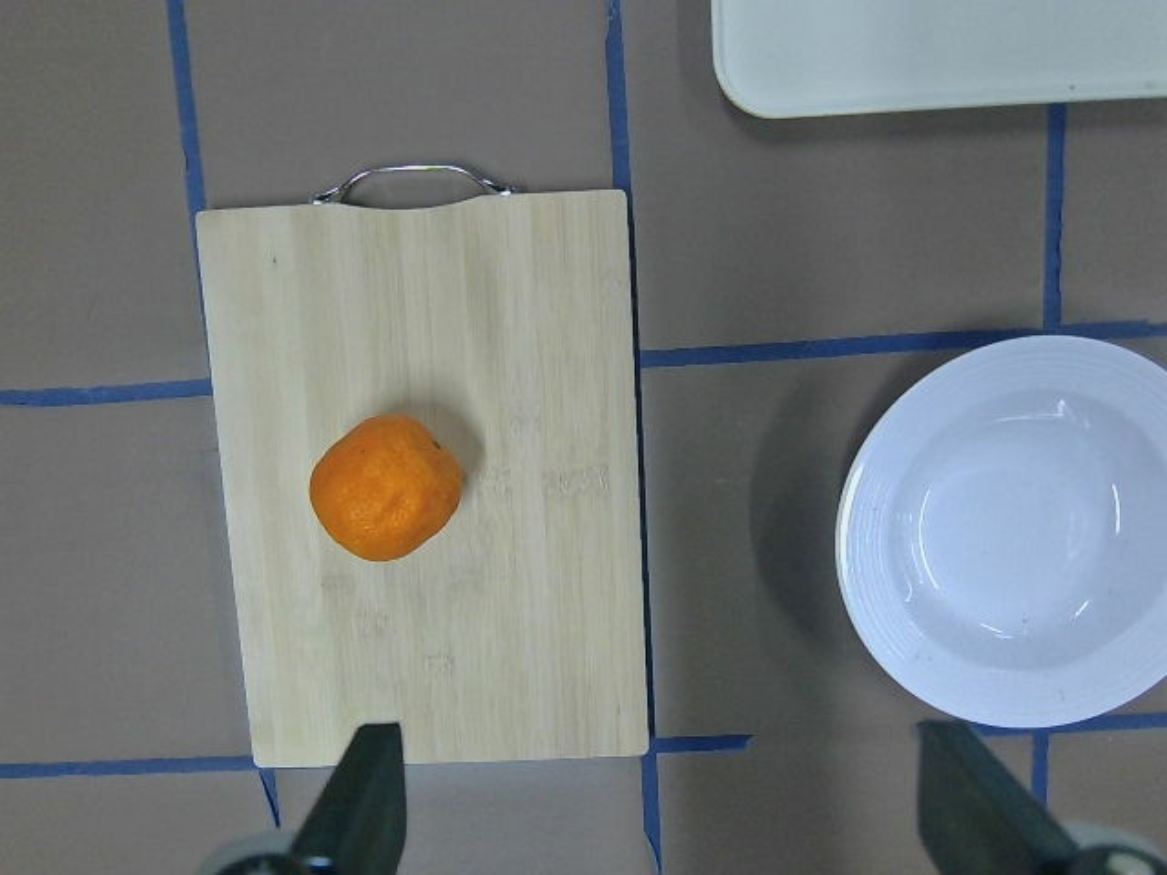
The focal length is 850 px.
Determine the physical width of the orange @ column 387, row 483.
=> 6.9 cm
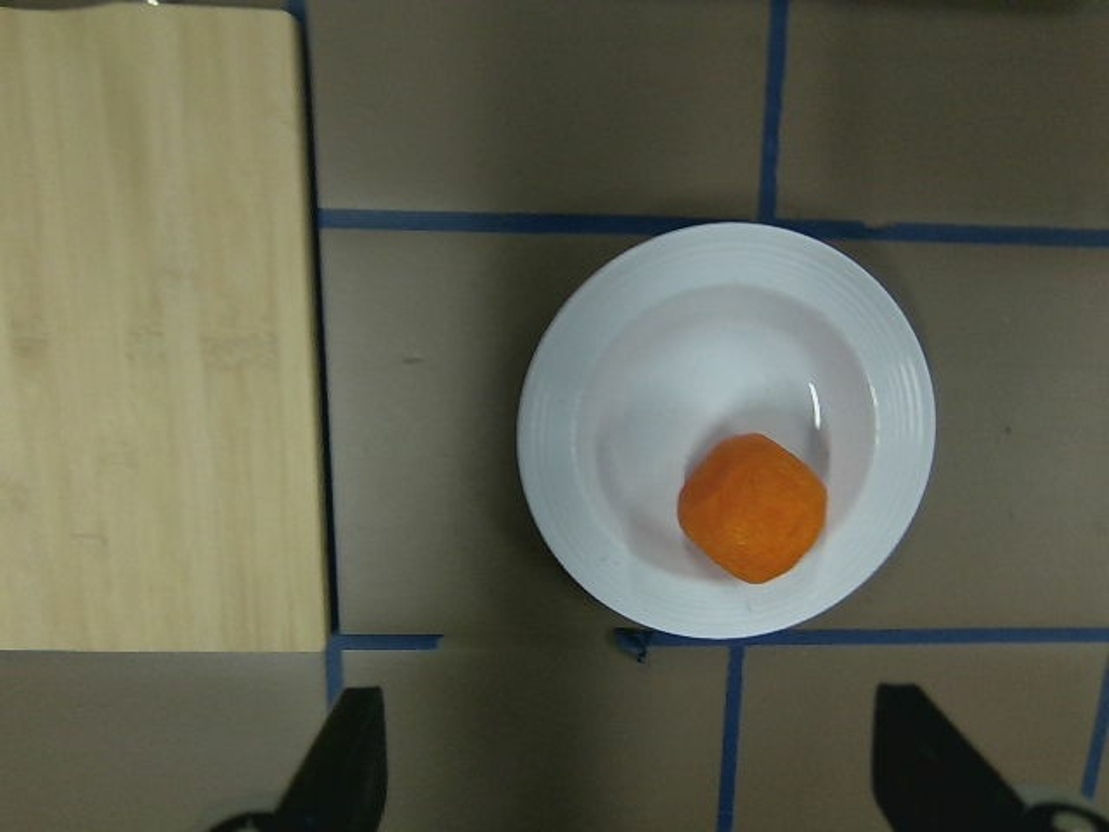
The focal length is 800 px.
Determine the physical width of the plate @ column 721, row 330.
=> 22.4 cm
